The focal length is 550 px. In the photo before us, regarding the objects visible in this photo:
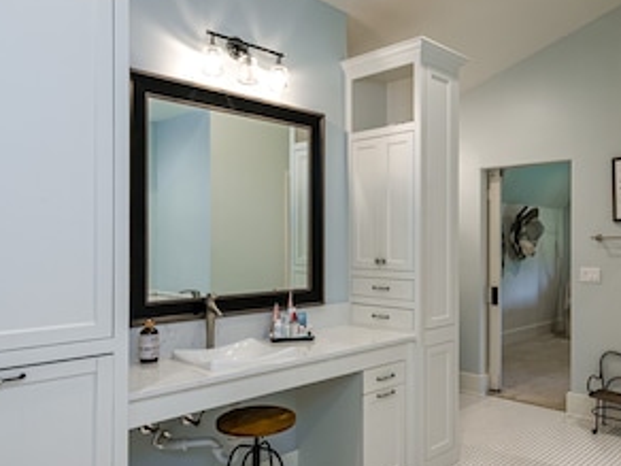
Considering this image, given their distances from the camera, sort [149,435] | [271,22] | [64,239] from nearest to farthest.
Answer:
[64,239] < [149,435] < [271,22]

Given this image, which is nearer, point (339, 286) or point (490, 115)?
point (339, 286)

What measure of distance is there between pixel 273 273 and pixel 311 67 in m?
1.18

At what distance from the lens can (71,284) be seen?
1729 mm

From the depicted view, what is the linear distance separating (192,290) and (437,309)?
1324 mm

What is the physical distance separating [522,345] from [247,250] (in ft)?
16.1

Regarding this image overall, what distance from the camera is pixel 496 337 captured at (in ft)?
15.0

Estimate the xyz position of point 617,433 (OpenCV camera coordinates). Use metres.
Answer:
(2.15, 1.40, 3.46)

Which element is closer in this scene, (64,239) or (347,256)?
(64,239)

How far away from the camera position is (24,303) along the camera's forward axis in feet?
5.44

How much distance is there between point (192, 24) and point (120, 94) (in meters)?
1.01

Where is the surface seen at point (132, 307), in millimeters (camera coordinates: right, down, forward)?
(-720, 321, 2453)

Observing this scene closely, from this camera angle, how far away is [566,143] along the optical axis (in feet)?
13.0

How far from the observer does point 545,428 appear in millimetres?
3630

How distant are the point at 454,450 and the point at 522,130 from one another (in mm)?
2574

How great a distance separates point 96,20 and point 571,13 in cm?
331

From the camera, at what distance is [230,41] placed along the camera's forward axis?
9.11 feet

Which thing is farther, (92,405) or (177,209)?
(177,209)

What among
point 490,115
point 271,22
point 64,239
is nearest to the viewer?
point 64,239

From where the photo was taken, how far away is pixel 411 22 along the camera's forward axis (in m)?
3.48

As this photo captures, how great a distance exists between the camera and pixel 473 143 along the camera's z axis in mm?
4583

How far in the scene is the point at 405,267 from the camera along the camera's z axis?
2.93m

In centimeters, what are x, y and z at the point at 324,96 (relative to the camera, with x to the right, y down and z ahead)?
(11, -77, 317)
